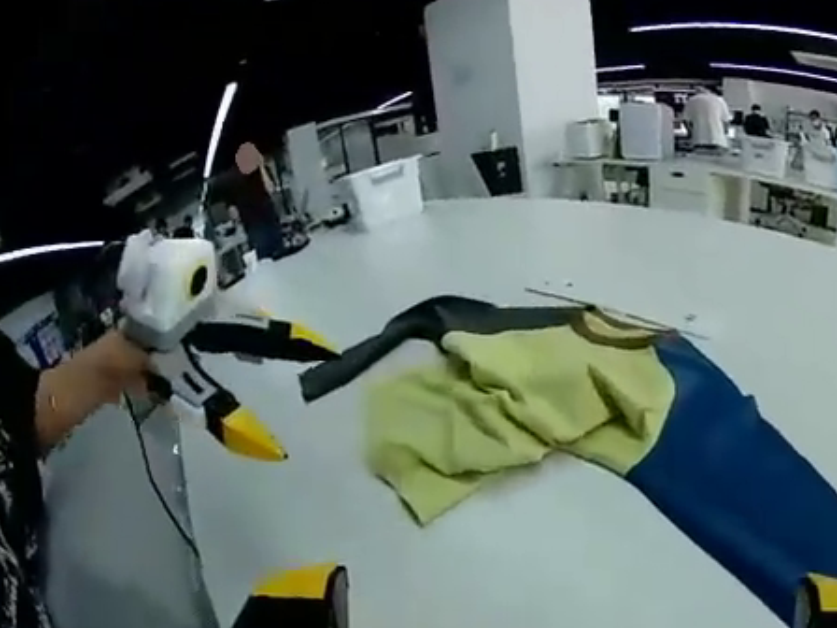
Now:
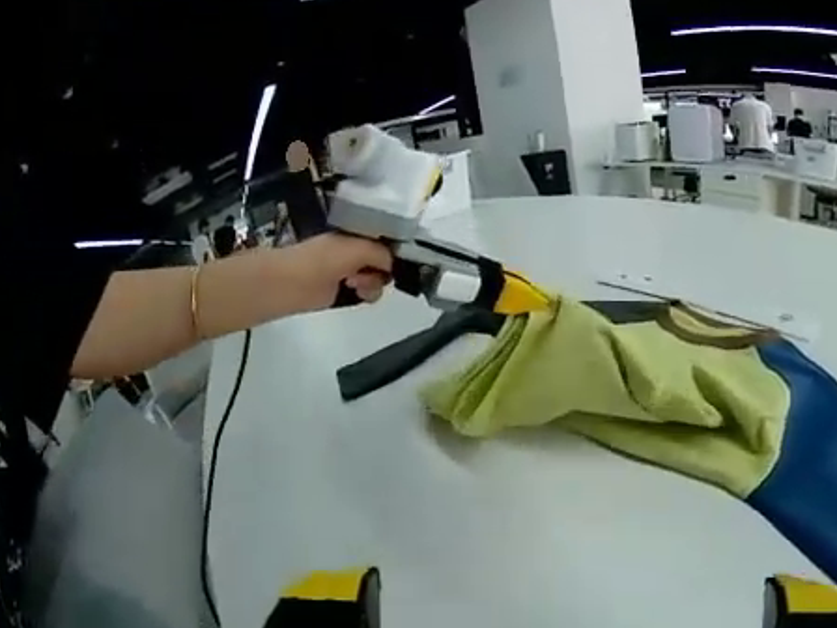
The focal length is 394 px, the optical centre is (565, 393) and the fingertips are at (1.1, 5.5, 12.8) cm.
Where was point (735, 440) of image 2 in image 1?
[622, 428]
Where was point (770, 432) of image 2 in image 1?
[649, 421]
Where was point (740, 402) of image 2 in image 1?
[624, 396]
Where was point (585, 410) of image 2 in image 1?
[500, 407]
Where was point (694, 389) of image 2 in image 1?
[589, 386]
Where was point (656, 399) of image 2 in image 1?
[556, 396]
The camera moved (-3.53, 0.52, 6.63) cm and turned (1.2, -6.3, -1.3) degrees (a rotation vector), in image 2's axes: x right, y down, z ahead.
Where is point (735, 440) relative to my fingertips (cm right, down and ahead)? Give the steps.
Same point in image 1: (622, 428)
Lens distortion: too large to triangulate
Depth ≈ 25.7 cm
Right of the camera ≈ 11.9 cm
Down from the camera ≈ 3.2 cm
From the fingertips = (right, down, depth) − fingertips = (11.9, 3.2, 25.7) − (1.1, 5.5, 12.8) = (10.8, -2.3, 12.9) cm
Between the fingers? no
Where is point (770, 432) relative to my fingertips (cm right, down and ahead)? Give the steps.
Same point in image 1: (649, 421)
Lens distortion: too large to triangulate
Depth ≈ 24.4 cm
Right of the camera ≈ 14.1 cm
Down from the camera ≈ 2.7 cm
From the fingertips = (right, down, depth) − fingertips = (14.1, 2.7, 24.4) − (1.1, 5.5, 12.8) = (13.0, -2.8, 11.6) cm
Between the fingers? no
